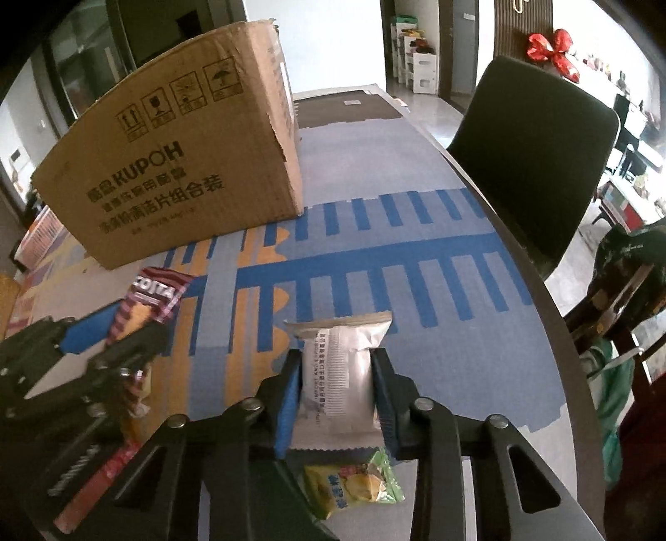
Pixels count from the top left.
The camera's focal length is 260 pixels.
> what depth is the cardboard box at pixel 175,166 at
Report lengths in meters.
It's 0.127 m away.
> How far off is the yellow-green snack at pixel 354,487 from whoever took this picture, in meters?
Estimated at 0.081 m.
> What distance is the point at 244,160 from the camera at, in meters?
0.137 m or so.
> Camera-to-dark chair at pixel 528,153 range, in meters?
0.362 m or so.
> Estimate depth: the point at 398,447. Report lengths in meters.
0.061 m from the camera.
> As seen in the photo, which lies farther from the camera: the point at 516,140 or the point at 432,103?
The point at 432,103, I'd say.
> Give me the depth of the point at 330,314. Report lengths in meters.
The camera is 0.144 m from the point at 330,314.
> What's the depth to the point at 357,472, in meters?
It's roughly 0.084 m from the lens.
